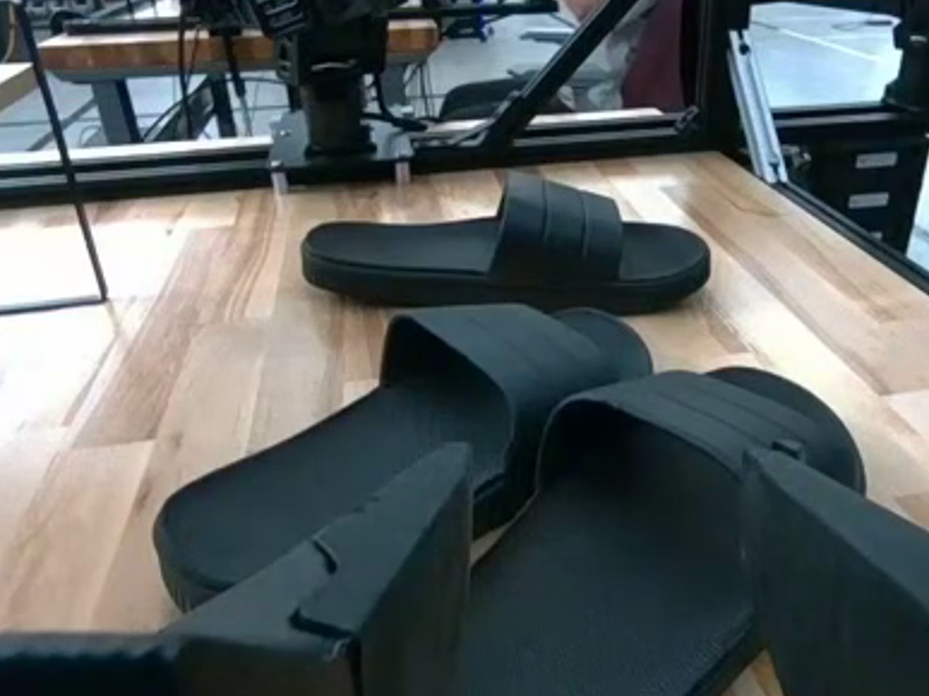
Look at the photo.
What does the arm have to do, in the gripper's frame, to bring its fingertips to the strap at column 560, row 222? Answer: left by 0.1 inches / down by 1.4 inches / forward by 15.1 inches
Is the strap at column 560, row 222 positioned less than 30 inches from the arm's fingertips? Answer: yes
